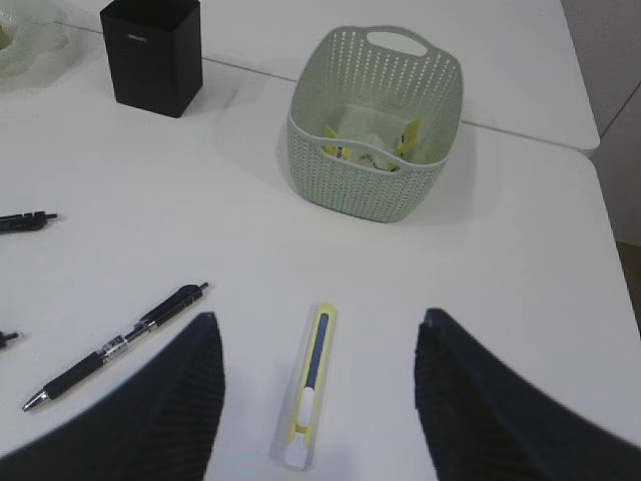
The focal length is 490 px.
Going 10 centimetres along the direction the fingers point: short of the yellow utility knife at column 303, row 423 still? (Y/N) Y
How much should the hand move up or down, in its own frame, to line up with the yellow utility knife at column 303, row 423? down 18.9 centimetres
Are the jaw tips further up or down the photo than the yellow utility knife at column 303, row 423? up
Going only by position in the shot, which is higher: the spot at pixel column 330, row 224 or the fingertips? the spot at pixel column 330, row 224
